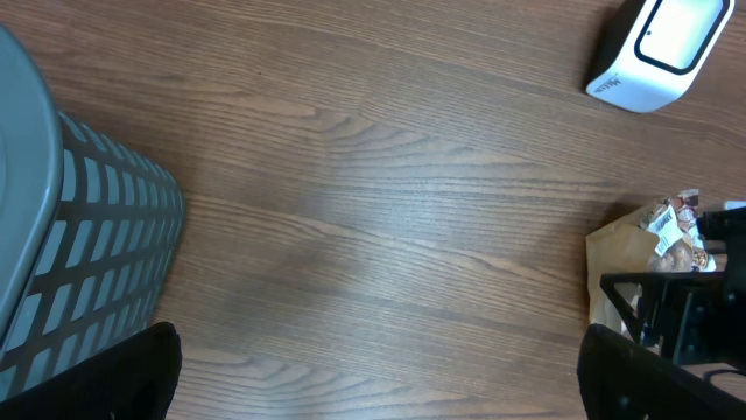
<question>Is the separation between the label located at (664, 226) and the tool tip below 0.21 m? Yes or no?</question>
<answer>no</answer>
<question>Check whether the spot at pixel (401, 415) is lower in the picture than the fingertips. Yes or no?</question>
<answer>yes</answer>
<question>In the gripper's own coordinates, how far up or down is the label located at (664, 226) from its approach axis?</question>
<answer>0.111 m down</answer>
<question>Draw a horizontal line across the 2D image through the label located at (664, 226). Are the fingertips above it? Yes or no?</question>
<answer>no</answer>
